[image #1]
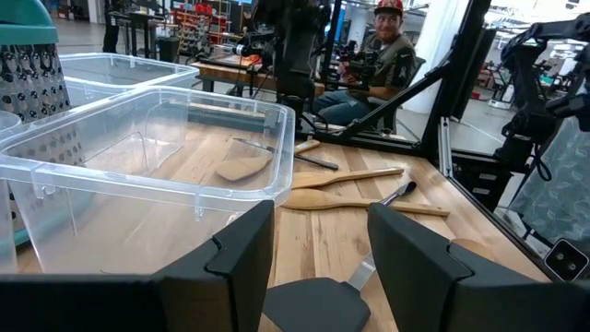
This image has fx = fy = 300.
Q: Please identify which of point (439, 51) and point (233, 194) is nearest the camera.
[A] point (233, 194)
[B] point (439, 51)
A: [A] point (233, 194)
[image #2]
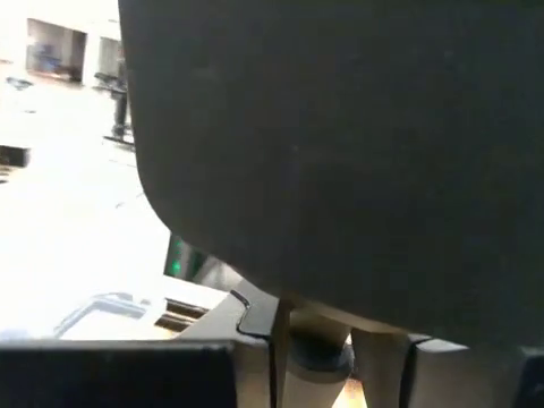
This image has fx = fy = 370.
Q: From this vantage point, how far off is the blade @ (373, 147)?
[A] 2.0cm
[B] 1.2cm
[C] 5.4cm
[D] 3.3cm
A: [C] 5.4cm
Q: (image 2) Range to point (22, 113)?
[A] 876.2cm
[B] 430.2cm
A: [B] 430.2cm
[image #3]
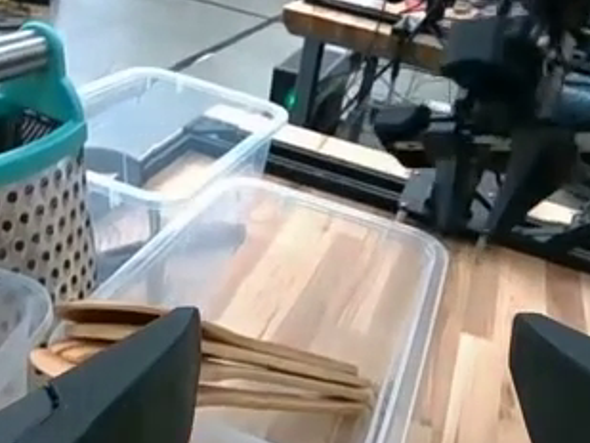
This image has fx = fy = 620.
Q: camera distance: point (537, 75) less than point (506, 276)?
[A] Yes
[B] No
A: [A] Yes
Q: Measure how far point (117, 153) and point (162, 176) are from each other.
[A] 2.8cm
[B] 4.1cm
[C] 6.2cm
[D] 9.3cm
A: [D] 9.3cm
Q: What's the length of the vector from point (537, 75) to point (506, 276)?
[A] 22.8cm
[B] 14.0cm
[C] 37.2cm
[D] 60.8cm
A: [C] 37.2cm
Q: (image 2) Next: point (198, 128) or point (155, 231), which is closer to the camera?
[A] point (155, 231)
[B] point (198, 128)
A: [B] point (198, 128)
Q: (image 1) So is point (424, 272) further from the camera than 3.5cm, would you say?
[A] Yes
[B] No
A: [A] Yes
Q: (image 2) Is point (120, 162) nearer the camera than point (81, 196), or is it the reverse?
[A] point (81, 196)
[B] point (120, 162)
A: [A] point (81, 196)
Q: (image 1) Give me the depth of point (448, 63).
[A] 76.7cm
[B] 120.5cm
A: [A] 76.7cm
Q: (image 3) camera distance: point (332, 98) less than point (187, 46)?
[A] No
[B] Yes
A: [B] Yes
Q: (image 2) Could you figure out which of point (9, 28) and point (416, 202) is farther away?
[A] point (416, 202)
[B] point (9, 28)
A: [B] point (9, 28)
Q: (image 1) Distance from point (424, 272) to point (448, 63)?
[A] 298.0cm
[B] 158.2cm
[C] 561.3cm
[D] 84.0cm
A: [D] 84.0cm
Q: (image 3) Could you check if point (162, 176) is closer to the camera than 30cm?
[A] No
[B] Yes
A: [A] No
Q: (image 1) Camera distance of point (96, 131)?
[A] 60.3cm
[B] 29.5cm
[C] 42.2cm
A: [B] 29.5cm
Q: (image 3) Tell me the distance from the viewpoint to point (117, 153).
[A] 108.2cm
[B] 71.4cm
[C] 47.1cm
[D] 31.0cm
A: [B] 71.4cm
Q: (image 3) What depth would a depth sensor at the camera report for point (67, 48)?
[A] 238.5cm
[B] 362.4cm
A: [B] 362.4cm
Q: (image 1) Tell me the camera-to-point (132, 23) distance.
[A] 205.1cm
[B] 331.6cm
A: [B] 331.6cm
